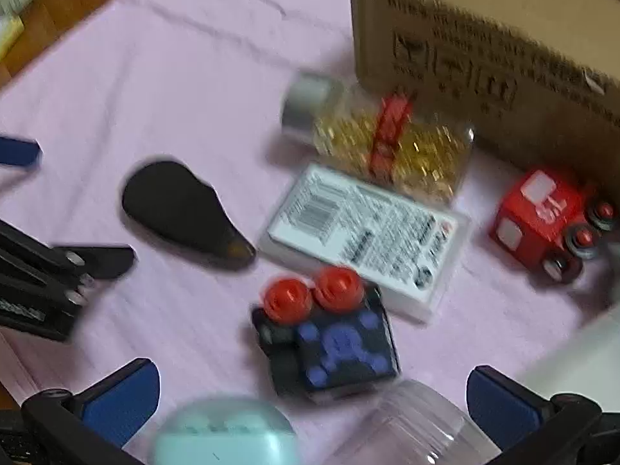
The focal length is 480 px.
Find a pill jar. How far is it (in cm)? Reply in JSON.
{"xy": [382, 135], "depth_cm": 20.5}
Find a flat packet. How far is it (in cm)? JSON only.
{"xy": [368, 238], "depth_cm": 21.3}
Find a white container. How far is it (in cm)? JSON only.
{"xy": [599, 361], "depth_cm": 15.1}
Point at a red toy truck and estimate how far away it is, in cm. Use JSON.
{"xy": [549, 219], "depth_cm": 19.2}
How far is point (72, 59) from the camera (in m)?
0.313
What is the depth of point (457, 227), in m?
0.213
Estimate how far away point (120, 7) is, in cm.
34.1
